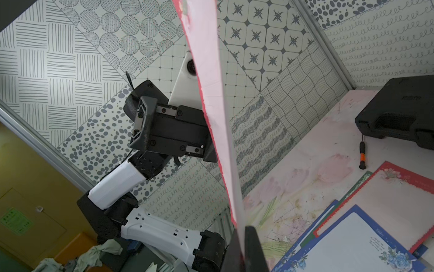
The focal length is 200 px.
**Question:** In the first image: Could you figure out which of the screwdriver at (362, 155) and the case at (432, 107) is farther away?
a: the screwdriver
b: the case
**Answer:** a: the screwdriver

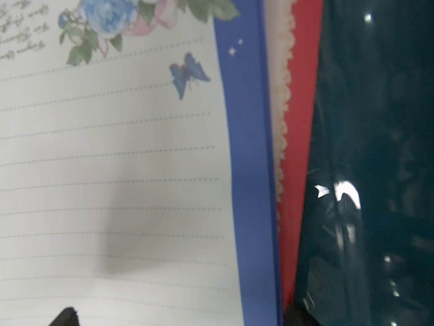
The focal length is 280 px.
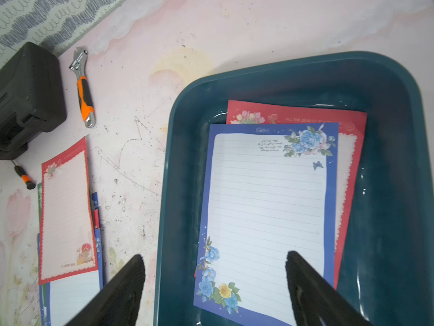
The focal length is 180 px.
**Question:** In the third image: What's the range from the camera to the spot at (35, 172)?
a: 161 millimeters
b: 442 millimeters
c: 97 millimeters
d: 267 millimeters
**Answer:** b: 442 millimeters

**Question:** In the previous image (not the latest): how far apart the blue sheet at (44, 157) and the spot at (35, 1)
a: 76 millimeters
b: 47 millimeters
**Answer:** b: 47 millimeters

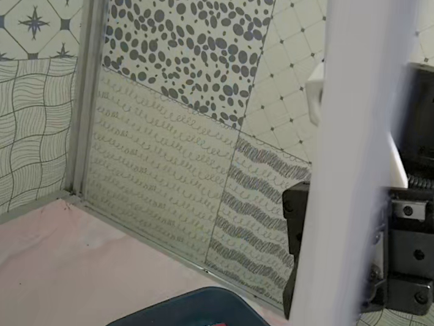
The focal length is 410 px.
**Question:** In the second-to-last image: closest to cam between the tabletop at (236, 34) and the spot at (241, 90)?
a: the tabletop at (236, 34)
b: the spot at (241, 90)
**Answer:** b: the spot at (241, 90)

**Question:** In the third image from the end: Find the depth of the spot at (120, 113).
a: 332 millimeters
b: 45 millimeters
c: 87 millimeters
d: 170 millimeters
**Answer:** c: 87 millimeters

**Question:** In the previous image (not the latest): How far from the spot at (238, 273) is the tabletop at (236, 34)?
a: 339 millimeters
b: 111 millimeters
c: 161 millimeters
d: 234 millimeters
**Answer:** a: 339 millimeters

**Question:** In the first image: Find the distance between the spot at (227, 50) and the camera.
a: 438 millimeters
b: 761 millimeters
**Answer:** b: 761 millimeters

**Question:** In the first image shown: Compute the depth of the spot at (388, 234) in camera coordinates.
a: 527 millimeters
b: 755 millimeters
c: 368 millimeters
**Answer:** c: 368 millimeters

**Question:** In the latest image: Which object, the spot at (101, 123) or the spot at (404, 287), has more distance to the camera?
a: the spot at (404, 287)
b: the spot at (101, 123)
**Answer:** b: the spot at (101, 123)

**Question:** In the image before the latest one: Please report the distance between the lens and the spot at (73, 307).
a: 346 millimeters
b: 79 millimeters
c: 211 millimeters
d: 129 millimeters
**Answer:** a: 346 millimeters

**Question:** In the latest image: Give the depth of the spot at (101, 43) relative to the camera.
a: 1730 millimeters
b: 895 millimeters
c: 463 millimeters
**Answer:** b: 895 millimeters

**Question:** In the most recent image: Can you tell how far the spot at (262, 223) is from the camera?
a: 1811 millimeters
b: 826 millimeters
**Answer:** b: 826 millimeters

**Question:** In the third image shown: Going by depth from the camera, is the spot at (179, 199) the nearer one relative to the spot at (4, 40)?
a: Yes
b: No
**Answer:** a: Yes

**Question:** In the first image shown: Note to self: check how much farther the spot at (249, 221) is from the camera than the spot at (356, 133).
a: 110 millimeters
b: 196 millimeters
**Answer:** a: 110 millimeters

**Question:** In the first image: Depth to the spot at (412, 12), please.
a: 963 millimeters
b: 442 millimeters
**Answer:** b: 442 millimeters

